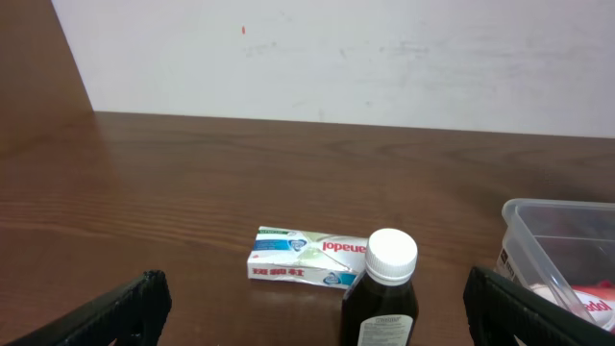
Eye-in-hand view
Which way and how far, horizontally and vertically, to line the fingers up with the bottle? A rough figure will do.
The offset is 2 in to the right and 3 in down.
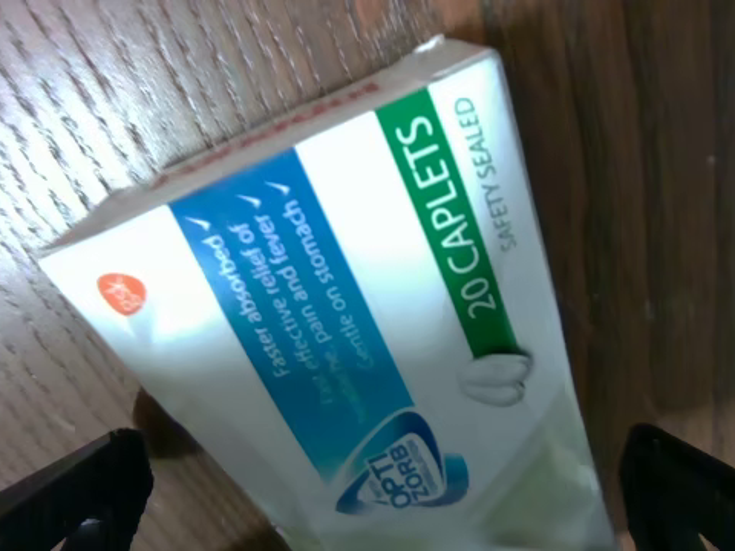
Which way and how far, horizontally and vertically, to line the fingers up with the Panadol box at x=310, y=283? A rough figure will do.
The offset is 0 in to the left and 2 in up.
